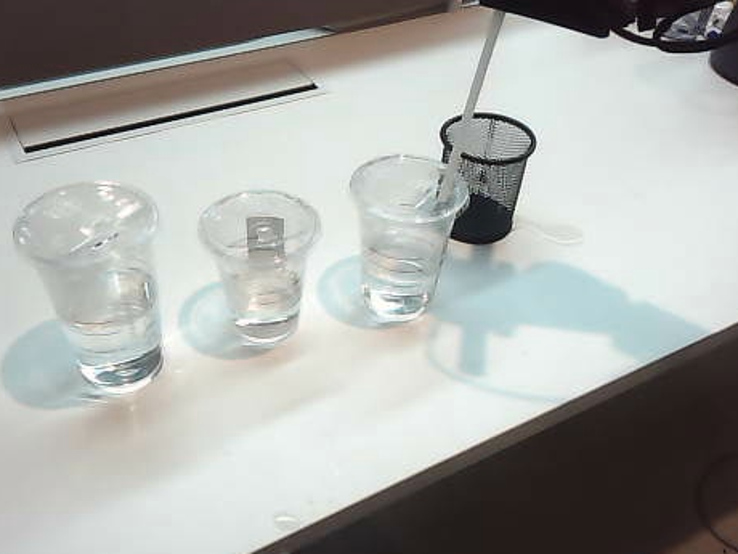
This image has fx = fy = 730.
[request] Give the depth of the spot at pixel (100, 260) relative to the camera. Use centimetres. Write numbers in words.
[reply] forty-eight centimetres
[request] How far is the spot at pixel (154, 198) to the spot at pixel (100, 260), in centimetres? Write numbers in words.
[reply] thirty-one centimetres
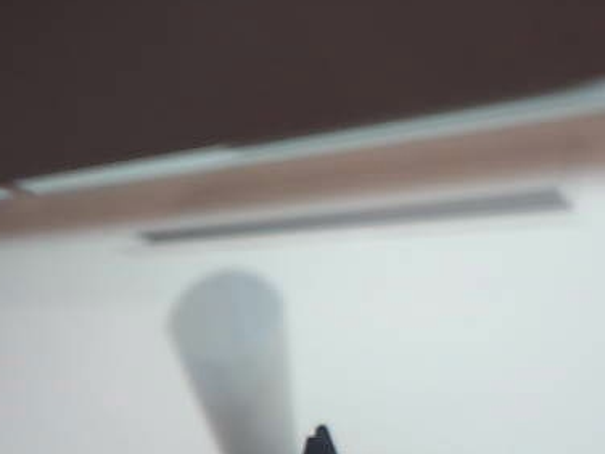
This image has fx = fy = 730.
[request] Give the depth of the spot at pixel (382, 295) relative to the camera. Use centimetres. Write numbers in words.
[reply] forty-three centimetres
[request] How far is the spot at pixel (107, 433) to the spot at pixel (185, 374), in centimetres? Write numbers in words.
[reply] five centimetres
